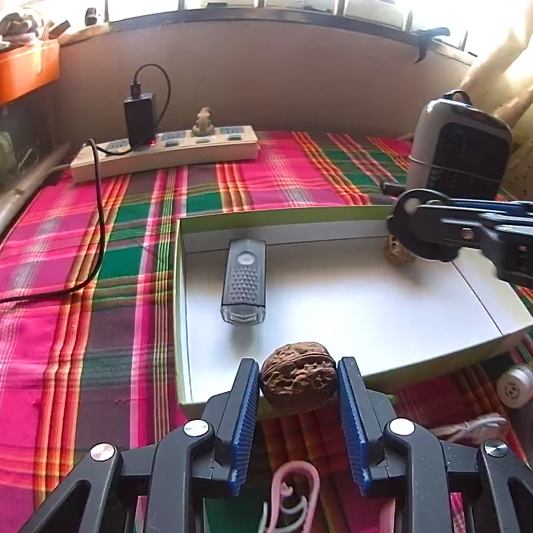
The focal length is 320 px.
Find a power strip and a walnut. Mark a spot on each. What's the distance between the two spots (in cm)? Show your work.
Power strip: at (175, 149), depth ≈ 34.6 cm
Walnut: at (297, 378), depth ≈ 10.8 cm
Difference across the image ≈ 25.2 cm
Depth difference = 34.6 - 10.8 = 23.8 cm
Distance = sqrt(difference across the image^2 + depth difference^2) = sqrt(25.2^2 + 23.8^2) = 34.7 cm
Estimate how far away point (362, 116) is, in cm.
53.3
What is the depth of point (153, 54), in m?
0.388
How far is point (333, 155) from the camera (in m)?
0.427
